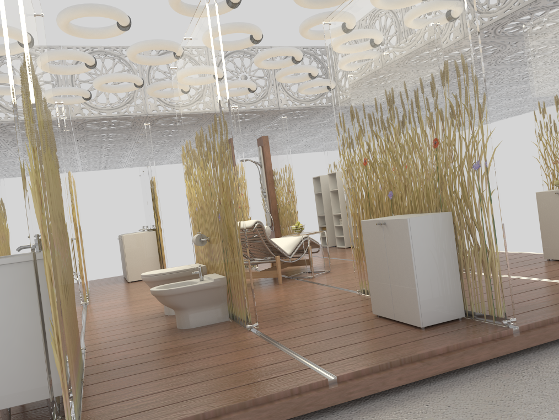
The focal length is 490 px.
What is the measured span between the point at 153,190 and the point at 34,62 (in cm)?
594

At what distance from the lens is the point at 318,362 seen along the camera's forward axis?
2776 mm

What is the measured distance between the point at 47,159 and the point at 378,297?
2396mm

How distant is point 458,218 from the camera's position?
10.6ft

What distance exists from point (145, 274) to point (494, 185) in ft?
10.7

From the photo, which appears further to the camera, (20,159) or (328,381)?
(328,381)

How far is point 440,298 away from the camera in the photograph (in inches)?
126

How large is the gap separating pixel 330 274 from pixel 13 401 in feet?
14.2

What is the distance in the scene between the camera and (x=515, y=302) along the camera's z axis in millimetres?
3553

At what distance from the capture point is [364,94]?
13.5 ft

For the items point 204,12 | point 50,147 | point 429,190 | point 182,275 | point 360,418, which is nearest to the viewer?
point 360,418

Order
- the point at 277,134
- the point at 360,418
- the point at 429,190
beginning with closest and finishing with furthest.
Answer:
the point at 360,418 < the point at 429,190 < the point at 277,134

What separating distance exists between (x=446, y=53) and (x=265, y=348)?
2.24 metres

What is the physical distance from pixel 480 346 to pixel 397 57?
2112 millimetres

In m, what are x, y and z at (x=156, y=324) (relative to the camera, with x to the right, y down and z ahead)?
(-1.11, 1.04, 4.44)

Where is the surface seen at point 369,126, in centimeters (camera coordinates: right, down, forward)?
(75, -70, 411)

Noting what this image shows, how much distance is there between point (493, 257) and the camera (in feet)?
9.81

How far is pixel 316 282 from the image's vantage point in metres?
5.63

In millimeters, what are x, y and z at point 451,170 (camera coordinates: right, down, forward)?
(1142, -260, 3248)

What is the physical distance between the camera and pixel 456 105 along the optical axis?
313 cm

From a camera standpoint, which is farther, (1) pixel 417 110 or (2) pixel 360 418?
(1) pixel 417 110

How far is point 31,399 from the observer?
7.66 ft
